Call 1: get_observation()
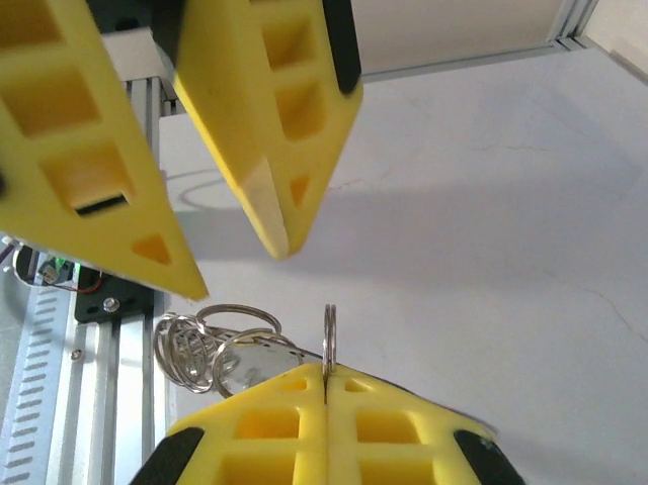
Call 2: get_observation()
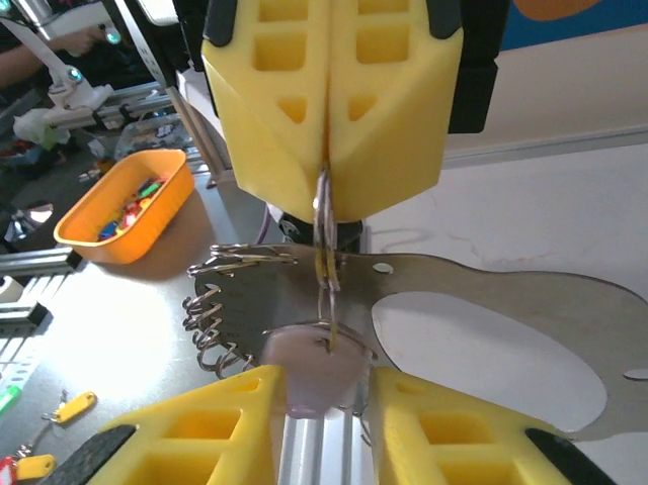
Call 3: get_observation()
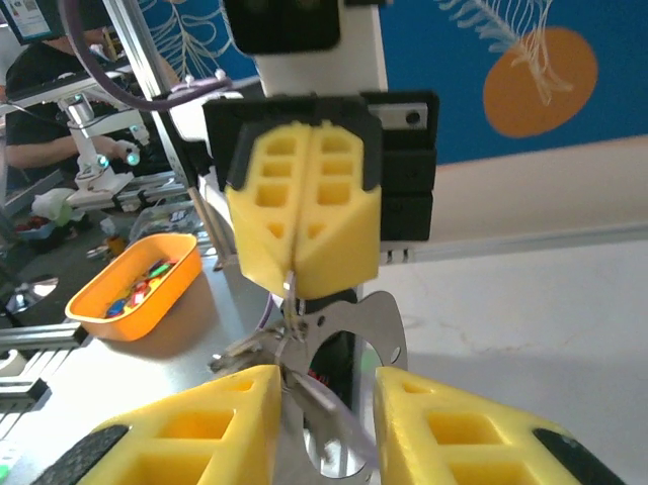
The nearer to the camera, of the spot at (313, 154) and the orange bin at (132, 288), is the spot at (313, 154).
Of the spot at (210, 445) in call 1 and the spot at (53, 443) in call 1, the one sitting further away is the spot at (53, 443) in call 1.
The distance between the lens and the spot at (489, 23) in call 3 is 22.2 in.
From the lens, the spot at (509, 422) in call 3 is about 2.6 in away.
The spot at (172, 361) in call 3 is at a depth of 24.6 in.
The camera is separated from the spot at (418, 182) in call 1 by 18.7 in.
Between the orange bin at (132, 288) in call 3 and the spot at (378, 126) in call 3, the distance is 30.4 in.
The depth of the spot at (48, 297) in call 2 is 25.5 in.
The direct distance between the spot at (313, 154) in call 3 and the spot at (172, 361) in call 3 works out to 22.9 in.
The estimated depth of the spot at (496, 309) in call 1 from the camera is 14.7 in.
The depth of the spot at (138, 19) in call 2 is 15.1 in.
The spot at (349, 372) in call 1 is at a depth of 3.4 in.
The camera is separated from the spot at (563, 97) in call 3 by 24.1 in.
